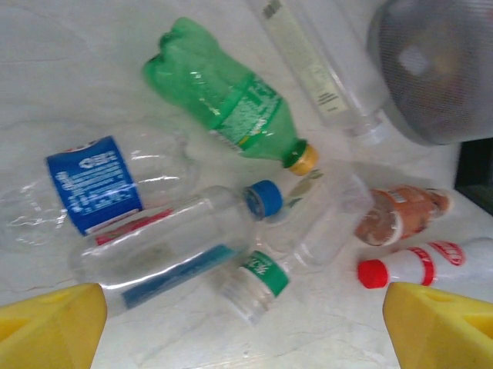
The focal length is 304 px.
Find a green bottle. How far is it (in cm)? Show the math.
Pixel: (228, 105)
Edge pixels: (159, 41), (297, 162)
Apparent size = sqrt((297 - 159)**2 + (162 - 41)**2) = 184 px
Real size ~ 14.5 cm
Distance = focal length * real size / apparent size = 304 * 14.5 / 184 = 24.0 cm
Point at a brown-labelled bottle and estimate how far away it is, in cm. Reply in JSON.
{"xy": [393, 215], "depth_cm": 28.2}
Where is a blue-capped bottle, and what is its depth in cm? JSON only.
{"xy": [173, 251], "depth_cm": 20.4}
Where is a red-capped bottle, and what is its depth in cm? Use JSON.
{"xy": [427, 265], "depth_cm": 32.7}
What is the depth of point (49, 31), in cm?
22.5
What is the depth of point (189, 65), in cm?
21.4
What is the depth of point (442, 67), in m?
0.299
